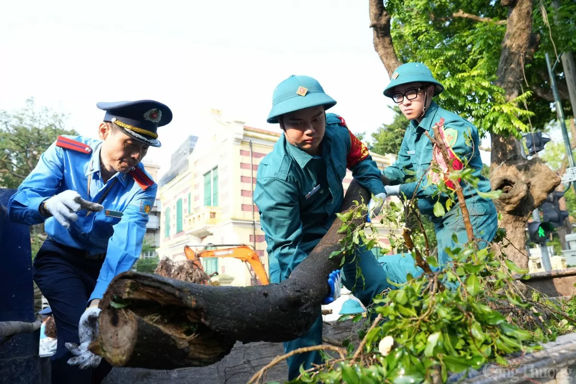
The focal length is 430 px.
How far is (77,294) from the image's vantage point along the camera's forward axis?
2.75 metres

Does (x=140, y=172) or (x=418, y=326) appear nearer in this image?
(x=418, y=326)

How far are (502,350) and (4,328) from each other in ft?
8.72

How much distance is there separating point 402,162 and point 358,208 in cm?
135

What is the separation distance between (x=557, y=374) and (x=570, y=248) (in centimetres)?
1106

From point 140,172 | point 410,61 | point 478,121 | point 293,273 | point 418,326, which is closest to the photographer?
point 418,326

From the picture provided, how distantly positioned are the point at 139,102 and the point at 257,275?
10763 mm

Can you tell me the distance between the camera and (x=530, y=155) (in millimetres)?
9148

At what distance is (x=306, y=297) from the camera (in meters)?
2.02

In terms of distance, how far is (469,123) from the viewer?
3326 mm

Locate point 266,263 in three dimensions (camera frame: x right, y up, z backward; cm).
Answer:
(-88, -297, -1788)

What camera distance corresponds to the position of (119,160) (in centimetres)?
304

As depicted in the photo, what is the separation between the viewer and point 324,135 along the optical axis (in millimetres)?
2787

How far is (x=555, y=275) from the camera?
4289 mm

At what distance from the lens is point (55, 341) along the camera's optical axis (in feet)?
24.7

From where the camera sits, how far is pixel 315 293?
6.88 ft

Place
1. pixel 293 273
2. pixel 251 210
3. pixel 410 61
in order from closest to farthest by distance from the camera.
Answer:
1. pixel 293 273
2. pixel 410 61
3. pixel 251 210

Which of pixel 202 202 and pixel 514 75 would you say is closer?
pixel 514 75

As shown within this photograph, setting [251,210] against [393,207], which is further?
[251,210]

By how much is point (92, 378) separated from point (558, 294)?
167 inches

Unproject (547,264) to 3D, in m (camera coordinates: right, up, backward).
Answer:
(5.85, -1.63, -9.73)

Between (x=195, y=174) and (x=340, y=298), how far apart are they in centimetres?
1223

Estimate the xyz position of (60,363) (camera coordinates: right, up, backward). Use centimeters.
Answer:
(-132, -100, -252)
